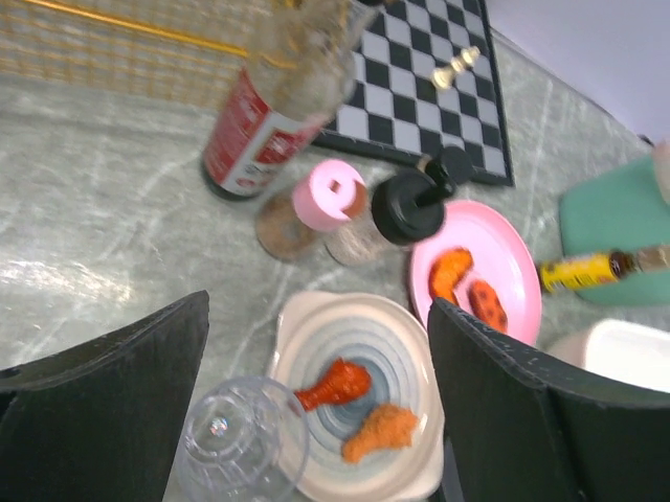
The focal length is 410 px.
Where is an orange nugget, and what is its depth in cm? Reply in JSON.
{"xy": [387, 428], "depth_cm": 35.1}
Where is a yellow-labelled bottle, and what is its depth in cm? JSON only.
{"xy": [576, 272], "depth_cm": 49.5}
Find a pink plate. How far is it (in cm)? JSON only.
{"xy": [473, 227], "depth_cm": 50.3}
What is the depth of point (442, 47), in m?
0.534
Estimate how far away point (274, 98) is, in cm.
23.2
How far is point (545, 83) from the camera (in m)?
0.675
